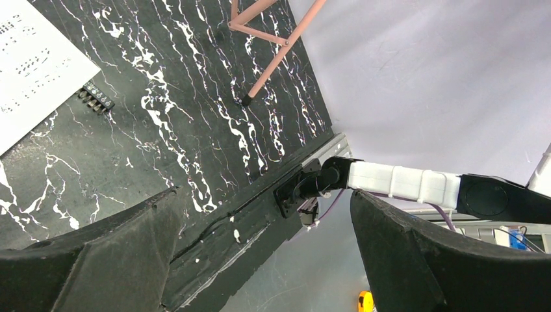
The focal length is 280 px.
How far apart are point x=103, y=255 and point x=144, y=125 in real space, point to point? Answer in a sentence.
Measured point to point, point x=103, y=255 and point x=144, y=125 are 38.2 centimetres apart.

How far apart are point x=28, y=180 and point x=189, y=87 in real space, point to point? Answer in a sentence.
Measured point to point, point x=28, y=180 and point x=189, y=87 are 26.9 centimetres apart.

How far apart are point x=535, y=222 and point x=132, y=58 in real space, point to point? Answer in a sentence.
Measured point to point, point x=535, y=222 and point x=132, y=58 are 63.7 centimetres apart.

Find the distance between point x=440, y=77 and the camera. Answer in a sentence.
From where the picture was taken, point x=440, y=77 is about 67.3 centimetres away.

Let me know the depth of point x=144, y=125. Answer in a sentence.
Measured from the camera, point x=144, y=125 is 42.4 centimetres away.

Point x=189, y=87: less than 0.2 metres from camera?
Nope.

